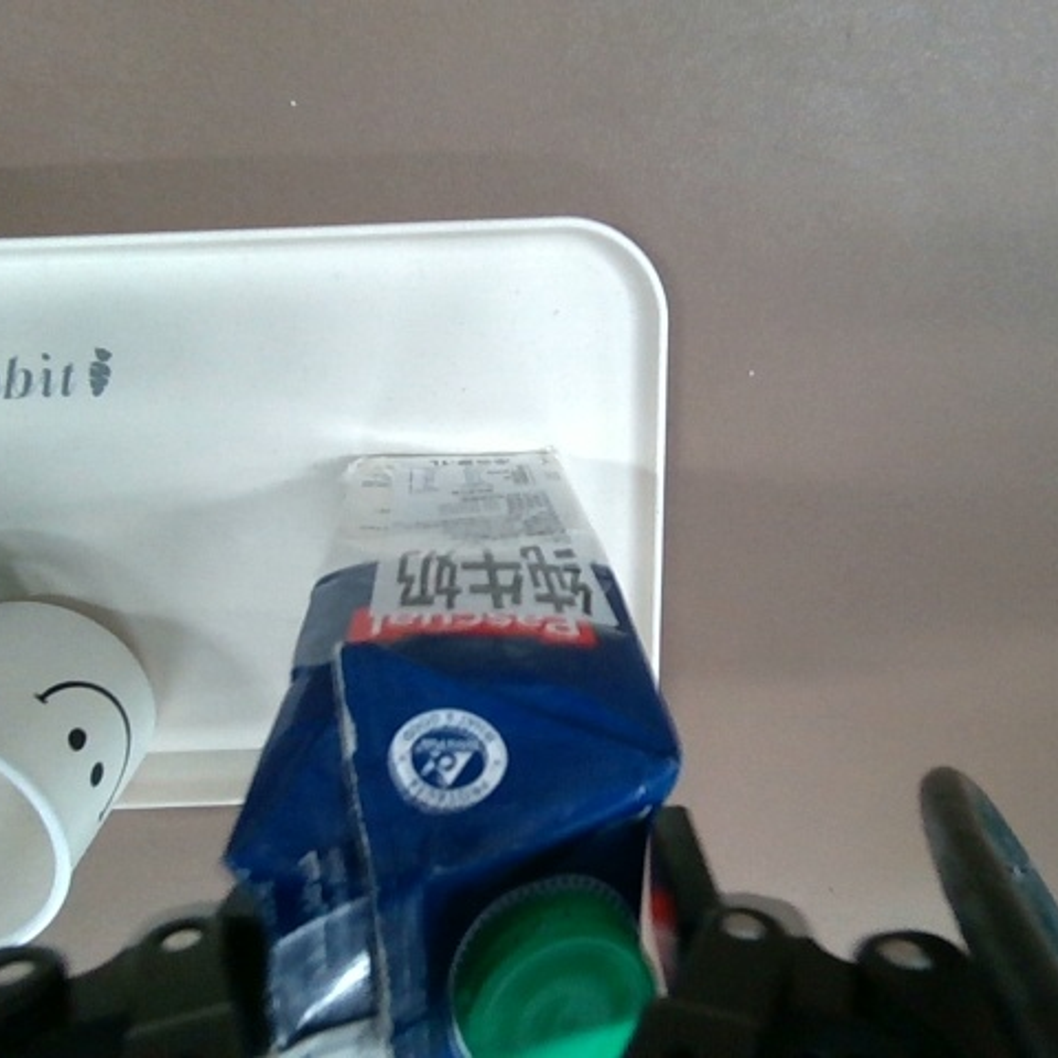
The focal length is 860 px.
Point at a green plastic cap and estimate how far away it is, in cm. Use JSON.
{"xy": [552, 981], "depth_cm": 11.9}
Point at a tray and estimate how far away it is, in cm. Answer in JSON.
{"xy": [106, 424], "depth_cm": 29.5}
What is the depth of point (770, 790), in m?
0.372
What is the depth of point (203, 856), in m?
0.371
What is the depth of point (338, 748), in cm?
13.4
